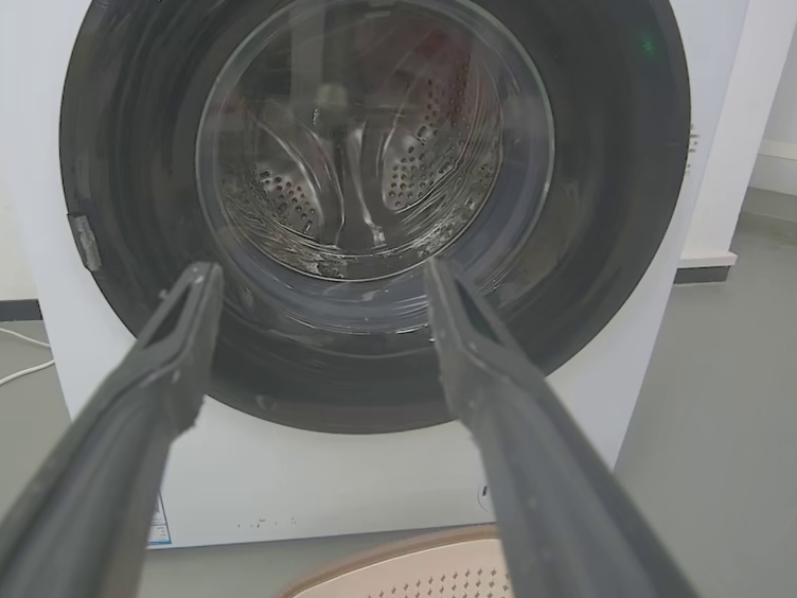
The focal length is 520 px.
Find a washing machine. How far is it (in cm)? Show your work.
Position in the image: (344, 75)
Edge pixels: (14, 210), (690, 210)
Span in pixels = 690 - 14 = 676 px
Physical span ≈ 59.2 cm
Distance from the camera = focal length · physical span / span in pixels = 520 · 59.2 / 676 = 45.5 cm
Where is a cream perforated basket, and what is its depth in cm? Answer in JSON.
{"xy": [420, 590], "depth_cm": 50.9}
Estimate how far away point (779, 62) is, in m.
1.03
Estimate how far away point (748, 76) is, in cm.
103.8
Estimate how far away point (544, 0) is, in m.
0.37
